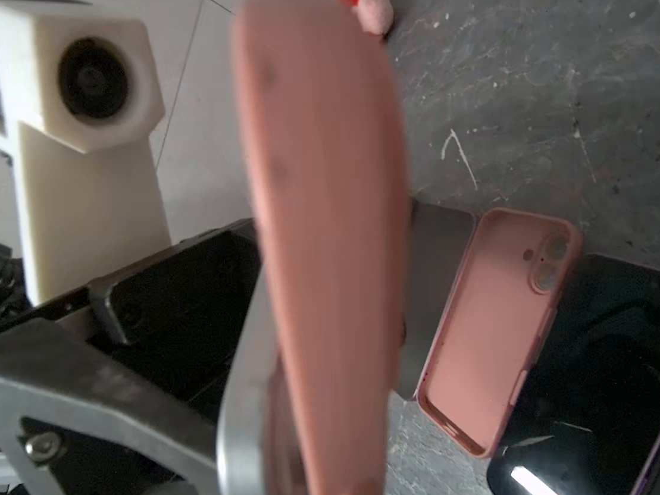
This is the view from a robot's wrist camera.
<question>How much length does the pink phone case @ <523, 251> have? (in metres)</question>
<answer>0.15 m.</answer>
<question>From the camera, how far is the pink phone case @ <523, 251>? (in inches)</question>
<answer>Somewhere near 11 in.</answer>
